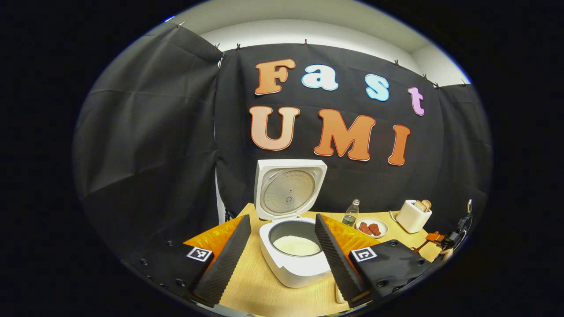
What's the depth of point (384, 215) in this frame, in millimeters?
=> 677 millimeters from the camera.
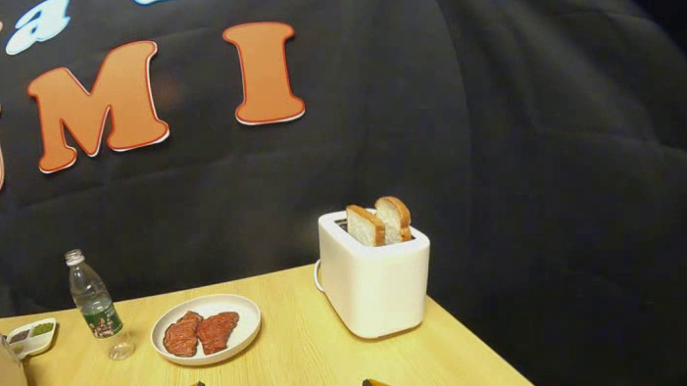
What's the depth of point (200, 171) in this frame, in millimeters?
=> 660 millimeters from the camera.
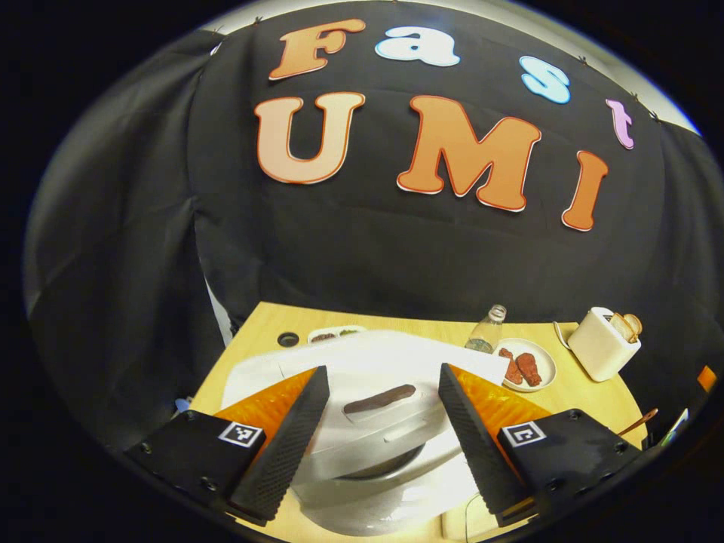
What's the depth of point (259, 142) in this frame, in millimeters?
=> 549 millimeters from the camera.
